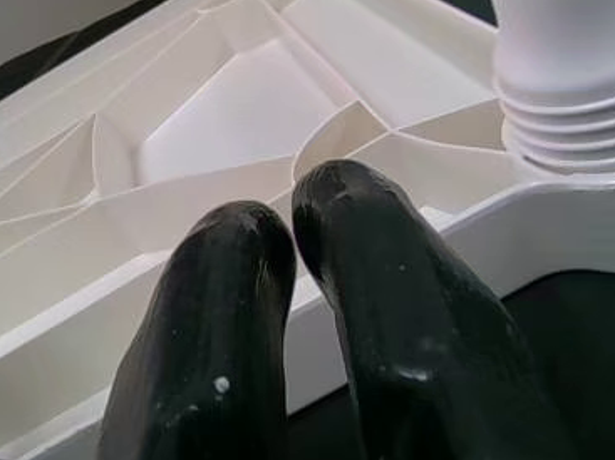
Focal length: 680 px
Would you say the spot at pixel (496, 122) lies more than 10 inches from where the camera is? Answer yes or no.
No

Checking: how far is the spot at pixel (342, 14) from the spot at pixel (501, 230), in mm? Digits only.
224

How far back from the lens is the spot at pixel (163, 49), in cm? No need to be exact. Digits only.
37

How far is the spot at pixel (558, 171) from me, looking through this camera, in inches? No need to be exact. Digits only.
7

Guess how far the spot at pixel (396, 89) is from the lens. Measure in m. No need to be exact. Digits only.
0.28

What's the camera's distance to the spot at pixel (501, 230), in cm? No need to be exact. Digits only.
17

